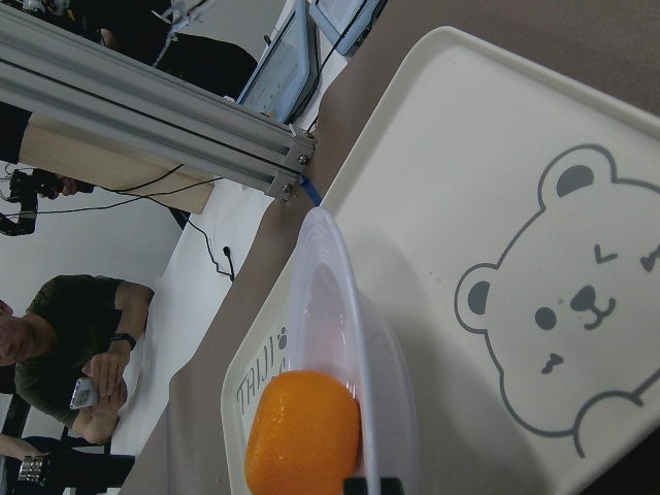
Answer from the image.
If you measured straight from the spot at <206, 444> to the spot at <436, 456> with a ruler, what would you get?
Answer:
32.8 cm
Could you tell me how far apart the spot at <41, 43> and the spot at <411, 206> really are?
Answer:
28.4 cm
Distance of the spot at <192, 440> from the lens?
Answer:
52.7 cm
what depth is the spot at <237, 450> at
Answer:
41.6 cm
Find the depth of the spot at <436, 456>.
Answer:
23.6 cm
